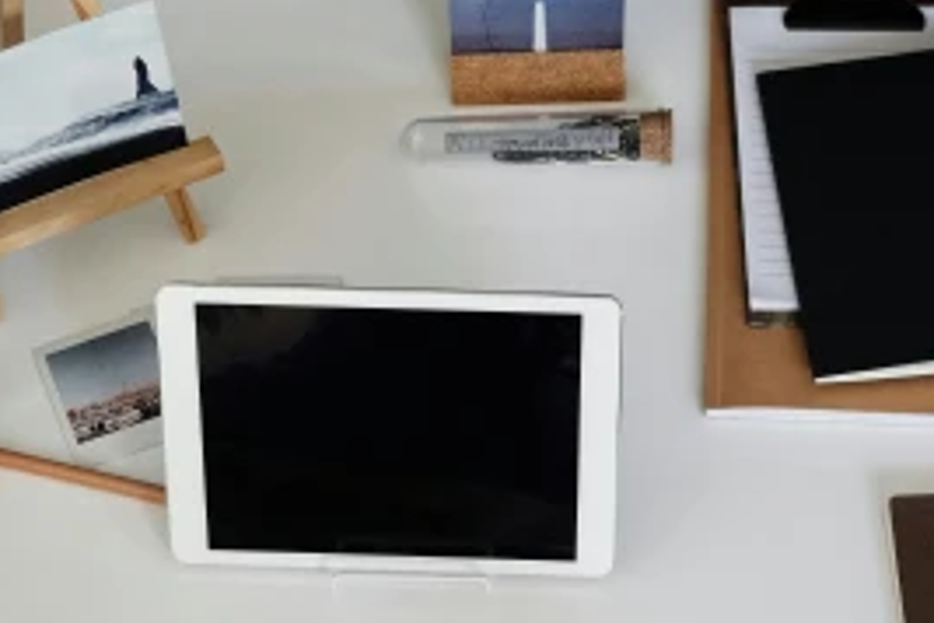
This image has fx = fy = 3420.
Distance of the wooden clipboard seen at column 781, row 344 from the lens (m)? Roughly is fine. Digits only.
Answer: 1.8
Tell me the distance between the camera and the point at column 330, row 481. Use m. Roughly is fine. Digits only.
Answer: 1.8
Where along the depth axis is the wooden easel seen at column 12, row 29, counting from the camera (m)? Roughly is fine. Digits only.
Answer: 1.8
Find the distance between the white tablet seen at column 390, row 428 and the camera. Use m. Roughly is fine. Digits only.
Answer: 1.7
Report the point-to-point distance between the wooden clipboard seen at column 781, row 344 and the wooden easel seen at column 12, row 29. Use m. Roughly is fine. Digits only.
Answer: 0.4
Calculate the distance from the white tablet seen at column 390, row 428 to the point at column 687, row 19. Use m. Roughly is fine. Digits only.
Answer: 0.4
